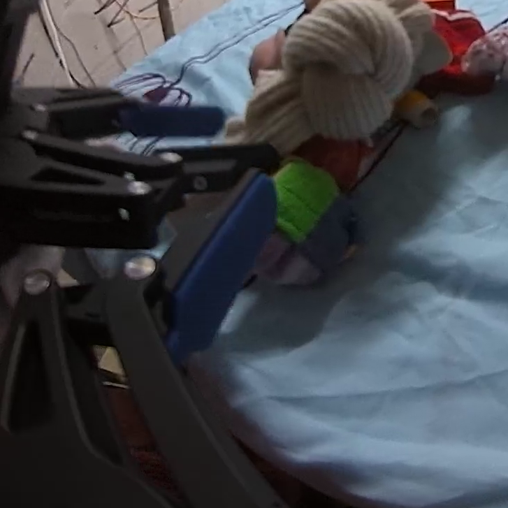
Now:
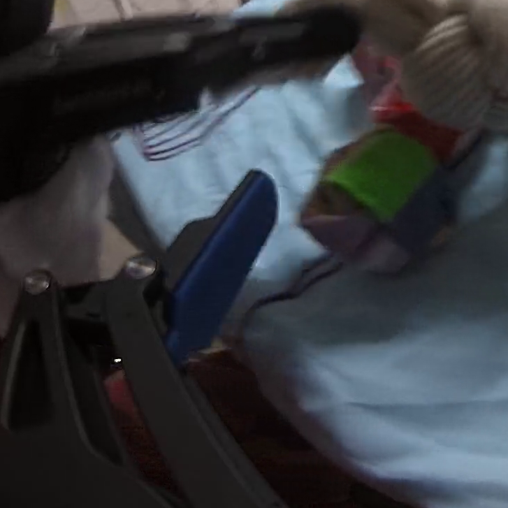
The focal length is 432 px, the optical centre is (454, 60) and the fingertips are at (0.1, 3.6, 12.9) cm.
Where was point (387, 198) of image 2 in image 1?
[299, 221]
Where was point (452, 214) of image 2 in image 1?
[353, 233]
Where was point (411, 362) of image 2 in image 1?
[321, 359]
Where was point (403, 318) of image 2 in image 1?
[313, 322]
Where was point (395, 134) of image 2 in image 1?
[305, 165]
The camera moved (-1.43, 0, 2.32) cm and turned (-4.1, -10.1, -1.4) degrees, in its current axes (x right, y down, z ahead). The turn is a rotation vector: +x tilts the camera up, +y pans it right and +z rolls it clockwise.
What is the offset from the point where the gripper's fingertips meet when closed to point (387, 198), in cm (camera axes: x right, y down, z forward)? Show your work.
Match in image 1: (299, 221)
Lens distortion: too large to triangulate
Estimated depth: about 13.8 cm
Right of the camera: about -2.2 cm
Down from the camera: about 4.6 cm
From the fingertips = (right, down, depth) - fingertips = (-2.2, 4.6, 13.8) - (0.1, 3.6, 12.9) = (-2.3, 1.0, 0.9) cm
Between the fingers? maybe
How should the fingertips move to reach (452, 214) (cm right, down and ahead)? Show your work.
Match in image 1: (353, 233)
Lens distortion: too large to triangulate
Estimated depth: about 16.2 cm
Right of the camera: about -0.1 cm
Down from the camera: about 6.1 cm
From the fingertips = (right, down, depth) - fingertips = (-0.1, 6.1, 16.2) - (0.1, 3.6, 12.9) = (-0.2, 2.5, 3.3) cm
Between the fingers? no
